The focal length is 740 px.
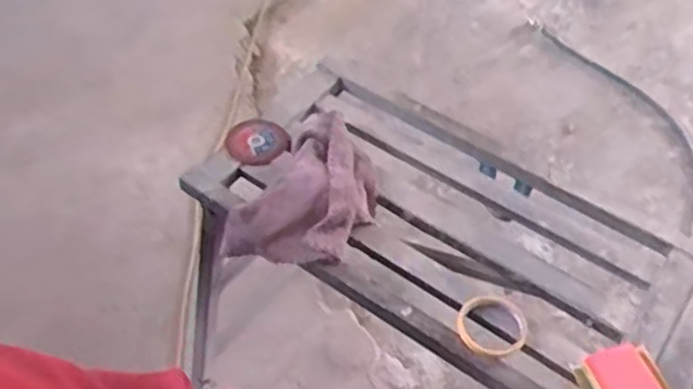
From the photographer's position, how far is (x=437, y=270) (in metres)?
1.06

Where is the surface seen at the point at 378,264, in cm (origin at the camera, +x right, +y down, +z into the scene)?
(4.5, 10.0, 104.0)

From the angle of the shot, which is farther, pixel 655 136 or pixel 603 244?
pixel 655 136

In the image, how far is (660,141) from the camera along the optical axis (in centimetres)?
212.4

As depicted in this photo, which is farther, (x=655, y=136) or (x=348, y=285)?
(x=655, y=136)

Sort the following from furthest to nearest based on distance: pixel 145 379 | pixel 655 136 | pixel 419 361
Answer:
pixel 655 136, pixel 419 361, pixel 145 379

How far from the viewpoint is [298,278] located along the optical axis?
5.669 ft

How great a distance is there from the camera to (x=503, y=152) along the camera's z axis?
1.18m

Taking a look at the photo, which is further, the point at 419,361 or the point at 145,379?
the point at 419,361

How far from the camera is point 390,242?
3.487ft

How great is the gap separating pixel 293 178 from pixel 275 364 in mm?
762

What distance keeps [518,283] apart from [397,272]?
171mm

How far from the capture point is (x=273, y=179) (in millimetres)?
1119

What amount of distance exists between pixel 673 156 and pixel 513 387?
55.88 inches

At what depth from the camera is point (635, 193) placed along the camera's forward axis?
205.8 centimetres

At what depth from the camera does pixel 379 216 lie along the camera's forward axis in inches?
42.81

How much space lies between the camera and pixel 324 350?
1.73m

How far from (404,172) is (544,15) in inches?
60.39

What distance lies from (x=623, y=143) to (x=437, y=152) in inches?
45.64

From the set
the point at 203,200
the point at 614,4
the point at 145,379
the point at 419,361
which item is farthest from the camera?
the point at 614,4

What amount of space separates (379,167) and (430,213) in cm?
11.2

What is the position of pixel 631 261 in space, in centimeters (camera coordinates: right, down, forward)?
(40.0, 9.4, 103.2)

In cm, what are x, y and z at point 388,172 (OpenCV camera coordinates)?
(6.8, -3.5, 120.1)
